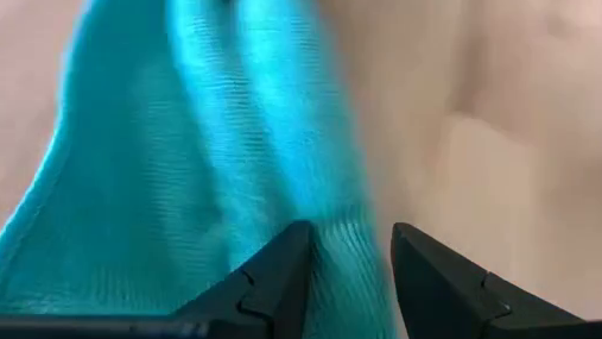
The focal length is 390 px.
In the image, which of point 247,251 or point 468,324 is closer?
point 468,324

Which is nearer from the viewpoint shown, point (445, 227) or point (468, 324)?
point (468, 324)

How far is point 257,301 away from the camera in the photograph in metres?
0.063

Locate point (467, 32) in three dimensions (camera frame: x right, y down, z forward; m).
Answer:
(0.076, -0.062, 0.172)

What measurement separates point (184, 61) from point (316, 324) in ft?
0.300

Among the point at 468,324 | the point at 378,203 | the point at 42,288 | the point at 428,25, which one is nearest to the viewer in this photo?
the point at 468,324

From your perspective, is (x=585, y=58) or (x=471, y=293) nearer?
(x=471, y=293)

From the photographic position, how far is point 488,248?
0.446 feet

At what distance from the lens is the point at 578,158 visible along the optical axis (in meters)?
0.162

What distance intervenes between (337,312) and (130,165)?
7.6 cm

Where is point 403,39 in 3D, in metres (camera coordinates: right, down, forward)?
(0.043, -0.055, 0.161)

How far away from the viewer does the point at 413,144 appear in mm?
144

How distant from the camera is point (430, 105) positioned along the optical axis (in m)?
0.152

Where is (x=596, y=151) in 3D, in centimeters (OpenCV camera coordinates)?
(13.5, -0.8, 16.6)

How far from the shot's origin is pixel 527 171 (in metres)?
0.153

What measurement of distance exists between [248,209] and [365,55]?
80 mm

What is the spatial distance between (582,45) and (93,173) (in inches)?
9.02

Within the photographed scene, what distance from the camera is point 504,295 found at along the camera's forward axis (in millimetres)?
64

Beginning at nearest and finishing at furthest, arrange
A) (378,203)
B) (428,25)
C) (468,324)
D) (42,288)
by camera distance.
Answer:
(468,324) < (42,288) < (378,203) < (428,25)

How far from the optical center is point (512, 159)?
15.3 cm

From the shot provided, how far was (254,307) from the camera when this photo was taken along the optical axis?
0.201 feet

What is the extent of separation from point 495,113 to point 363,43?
64mm

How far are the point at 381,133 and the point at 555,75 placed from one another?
0.103 m
